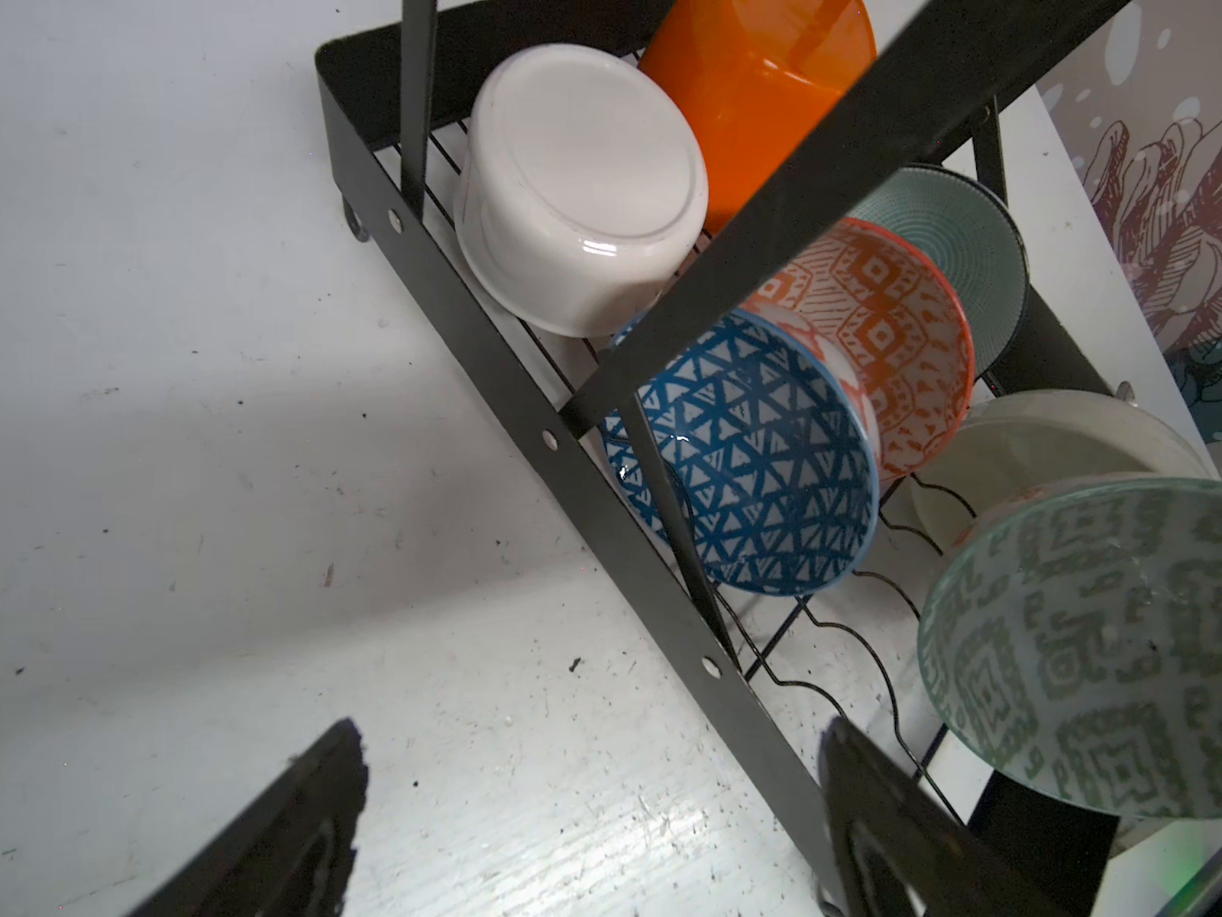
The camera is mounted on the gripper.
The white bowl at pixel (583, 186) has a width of 9.7 cm.
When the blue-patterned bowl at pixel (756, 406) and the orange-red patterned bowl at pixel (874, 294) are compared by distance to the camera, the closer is the blue-patterned bowl.
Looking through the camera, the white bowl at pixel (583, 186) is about 19.7 cm away.
